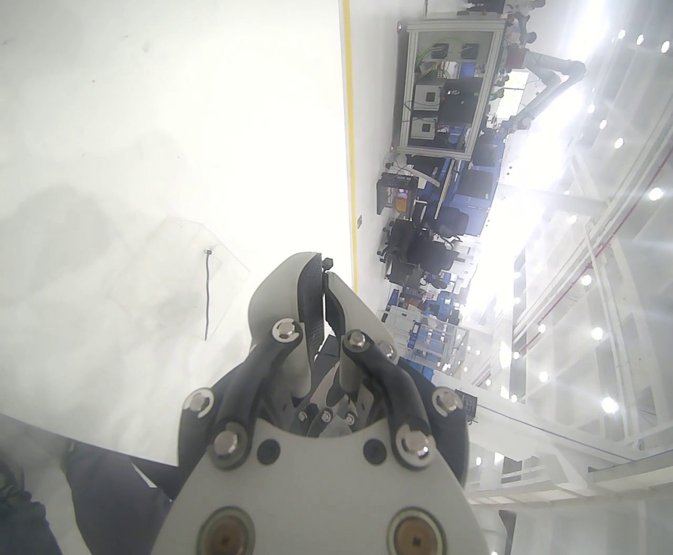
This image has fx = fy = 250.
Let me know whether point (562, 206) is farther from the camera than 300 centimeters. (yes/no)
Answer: yes
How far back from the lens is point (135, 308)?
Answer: 23 centimeters
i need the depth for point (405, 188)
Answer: 295 centimeters
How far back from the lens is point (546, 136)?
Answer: 571 centimeters
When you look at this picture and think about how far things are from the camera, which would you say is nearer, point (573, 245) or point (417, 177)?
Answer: point (417, 177)
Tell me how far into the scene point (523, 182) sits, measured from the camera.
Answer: 644 centimeters
